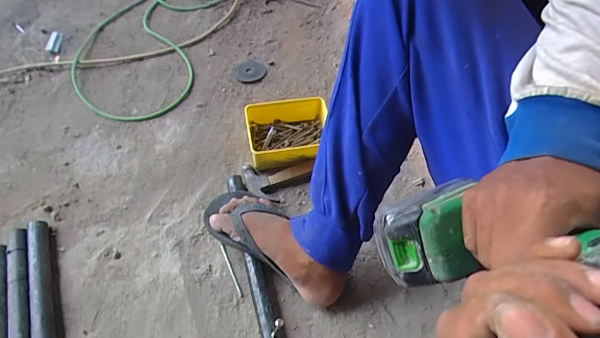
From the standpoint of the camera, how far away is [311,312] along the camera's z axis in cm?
57.4

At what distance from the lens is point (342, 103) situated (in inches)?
18.07

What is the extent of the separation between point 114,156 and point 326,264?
1.614 feet

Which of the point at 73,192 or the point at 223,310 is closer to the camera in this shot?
the point at 223,310

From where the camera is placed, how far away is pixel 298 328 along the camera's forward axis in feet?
1.843

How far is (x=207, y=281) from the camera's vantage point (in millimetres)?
605

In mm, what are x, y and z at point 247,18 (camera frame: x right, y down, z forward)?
(-138, -392, 967)

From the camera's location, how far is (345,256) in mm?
518

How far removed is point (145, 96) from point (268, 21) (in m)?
0.378

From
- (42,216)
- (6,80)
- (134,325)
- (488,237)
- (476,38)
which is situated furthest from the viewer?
(6,80)

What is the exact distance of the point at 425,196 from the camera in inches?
14.39

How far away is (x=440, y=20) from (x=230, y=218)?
39.8 cm

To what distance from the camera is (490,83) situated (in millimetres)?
362

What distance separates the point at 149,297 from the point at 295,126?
0.392m

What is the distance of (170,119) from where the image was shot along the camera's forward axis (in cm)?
78.3

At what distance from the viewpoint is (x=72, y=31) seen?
0.945 metres

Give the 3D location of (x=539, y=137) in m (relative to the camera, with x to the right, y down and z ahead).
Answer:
(0.197, -0.026, 0.304)

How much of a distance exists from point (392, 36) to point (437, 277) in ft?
0.835

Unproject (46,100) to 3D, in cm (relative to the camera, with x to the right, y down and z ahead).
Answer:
(-55.9, -15.0, 81.8)

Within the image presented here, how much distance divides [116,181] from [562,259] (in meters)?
0.713

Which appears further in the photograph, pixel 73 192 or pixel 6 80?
pixel 6 80

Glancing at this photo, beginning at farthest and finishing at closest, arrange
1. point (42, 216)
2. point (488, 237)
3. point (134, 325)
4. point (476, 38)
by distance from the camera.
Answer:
point (42, 216) > point (134, 325) > point (476, 38) > point (488, 237)

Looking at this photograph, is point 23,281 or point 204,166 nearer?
point 23,281
